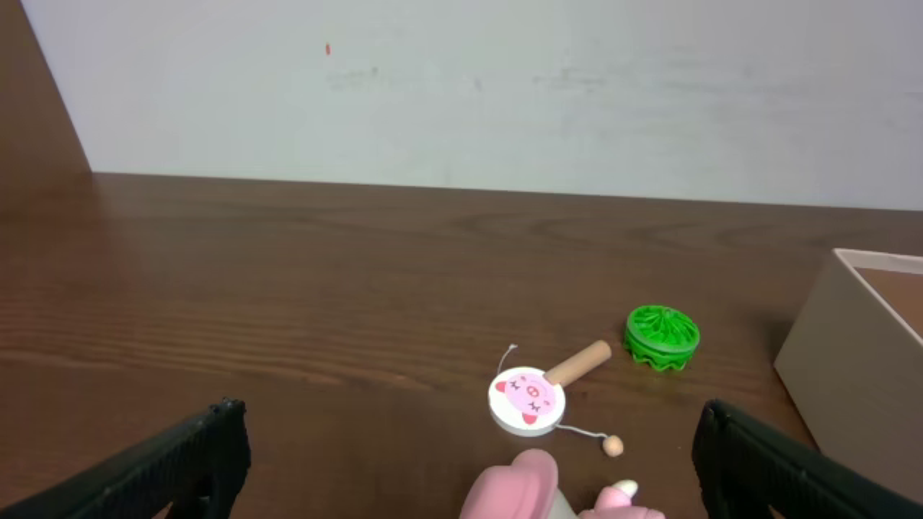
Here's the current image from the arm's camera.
1. If the pink toy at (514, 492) is ranked as less distant from the camera than the wooden handle, is that ranking wrong or correct?
correct
2. In a depth map coloured red for near and blue for far, would the pink toy be bluer than the wooden handle?
no
3. If you index the photo as a matrix with rows counted from the top, does the pink toy sit in a later row than the wooden handle?
yes
4. If you spun the picture half a turn, which of the pink toy or the wooden handle would sit higher in the frame?
the pink toy
